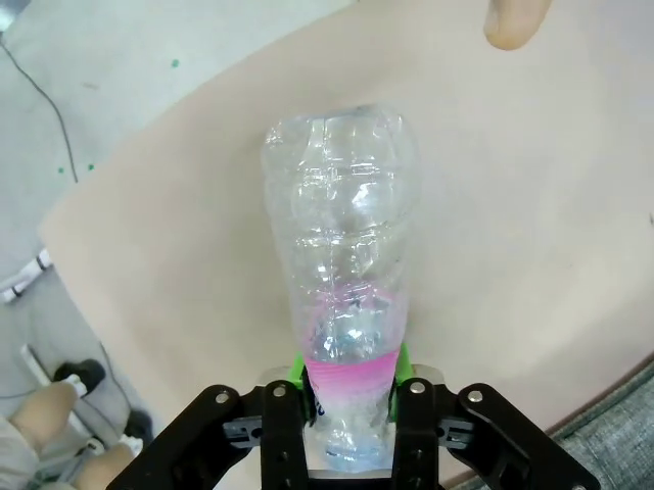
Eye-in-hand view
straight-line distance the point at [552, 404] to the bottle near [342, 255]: 0.190 m
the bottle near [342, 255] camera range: 0.106 m
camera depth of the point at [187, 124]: 0.152 m
